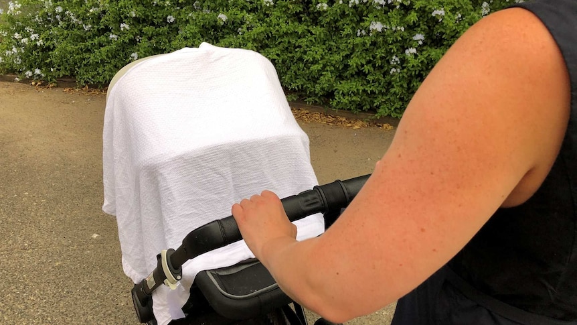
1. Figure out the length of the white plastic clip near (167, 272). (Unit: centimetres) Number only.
7
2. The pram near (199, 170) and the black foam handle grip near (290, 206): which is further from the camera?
pram
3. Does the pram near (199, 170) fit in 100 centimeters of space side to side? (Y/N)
Y
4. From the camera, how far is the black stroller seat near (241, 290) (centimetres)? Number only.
126
